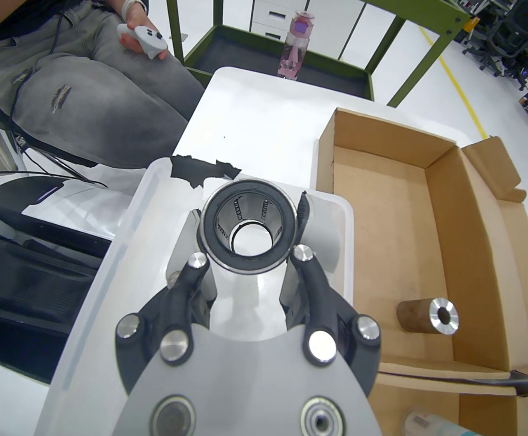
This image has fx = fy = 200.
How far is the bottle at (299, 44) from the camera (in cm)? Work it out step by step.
Real size ≈ 7.1 cm
Edge pixels: (285, 41), (307, 47)
Size in the image = √((307 − 285)² + (47 − 41)²) = 23 px
Depth = focal length × real size / size in the image = 200 × 7.1 / 23 = 61.7 cm
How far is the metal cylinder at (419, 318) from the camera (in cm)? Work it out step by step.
Real size ≈ 6.2 cm
Edge pixels: (398, 320), (457, 315)
Size in the image = √((457 − 398)² + (320 − 315)²) = 59 px
Depth = focal length × real size / size in the image = 200 × 6.2 / 59 = 21.0 cm
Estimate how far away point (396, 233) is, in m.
0.29
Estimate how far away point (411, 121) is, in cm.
40.9
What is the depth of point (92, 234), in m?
0.46
